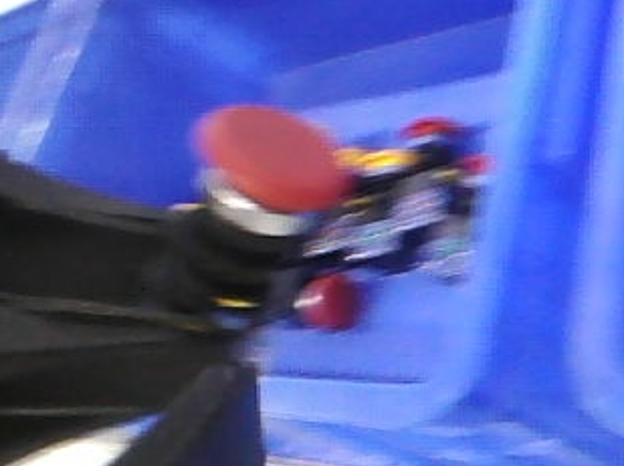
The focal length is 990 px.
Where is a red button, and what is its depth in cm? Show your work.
Position in the image: (269, 154)
Endpoints: (198, 121), (346, 195)
Size in the image = sqrt((346 - 198)**2 + (195 - 121)**2) = 165 px
Actual size ~ 3.9 cm
Distance from the camera = focal length * actual size / size in the image = 990 * 3.9 / 165 = 23.4 cm
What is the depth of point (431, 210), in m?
0.596
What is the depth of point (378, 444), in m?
0.453
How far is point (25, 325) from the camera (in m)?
0.236
